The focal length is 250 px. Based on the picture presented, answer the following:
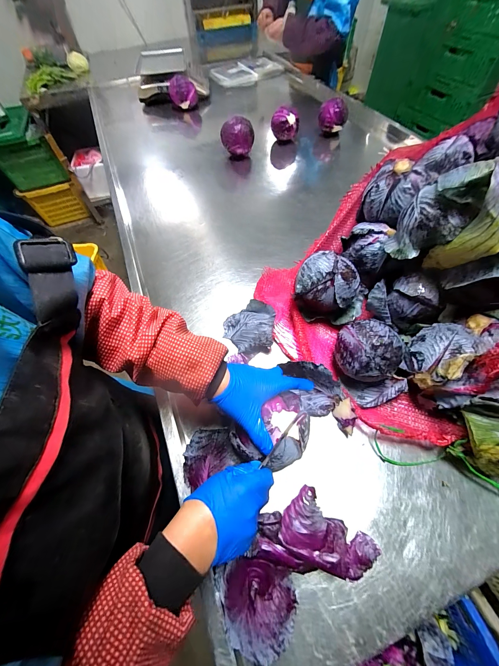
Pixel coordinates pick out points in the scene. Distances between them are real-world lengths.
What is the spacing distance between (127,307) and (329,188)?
2.598 ft

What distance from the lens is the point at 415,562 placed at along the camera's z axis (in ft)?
1.136

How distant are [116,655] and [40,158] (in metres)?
2.547

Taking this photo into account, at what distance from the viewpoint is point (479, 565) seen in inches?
13.39

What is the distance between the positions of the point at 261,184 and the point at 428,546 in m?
1.016

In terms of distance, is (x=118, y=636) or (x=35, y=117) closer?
(x=118, y=636)

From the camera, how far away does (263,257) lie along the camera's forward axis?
27.27 inches

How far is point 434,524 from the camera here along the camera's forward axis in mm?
369

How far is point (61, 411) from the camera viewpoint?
0.202 metres

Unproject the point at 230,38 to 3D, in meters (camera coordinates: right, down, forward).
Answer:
(-0.146, -2.212, 1.900)

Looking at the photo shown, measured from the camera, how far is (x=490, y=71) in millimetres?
1358

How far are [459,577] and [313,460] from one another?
0.732 feet

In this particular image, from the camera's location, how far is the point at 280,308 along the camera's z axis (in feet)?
1.928

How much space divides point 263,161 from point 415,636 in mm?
1582

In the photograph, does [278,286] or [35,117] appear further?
[35,117]

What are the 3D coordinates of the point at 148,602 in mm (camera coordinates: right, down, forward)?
(-84, 222, 209)

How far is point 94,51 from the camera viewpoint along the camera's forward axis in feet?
5.994

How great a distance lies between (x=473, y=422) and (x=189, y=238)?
76.4 centimetres

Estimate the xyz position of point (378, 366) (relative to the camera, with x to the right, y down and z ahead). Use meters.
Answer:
(0.215, 0.056, 0.421)

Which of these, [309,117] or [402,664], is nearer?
[402,664]

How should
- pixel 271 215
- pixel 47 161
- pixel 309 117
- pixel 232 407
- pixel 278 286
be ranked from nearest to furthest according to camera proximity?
pixel 232 407 < pixel 278 286 < pixel 271 215 < pixel 309 117 < pixel 47 161

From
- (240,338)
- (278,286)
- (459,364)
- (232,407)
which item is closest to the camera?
(232,407)

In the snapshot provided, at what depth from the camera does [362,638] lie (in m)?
0.313
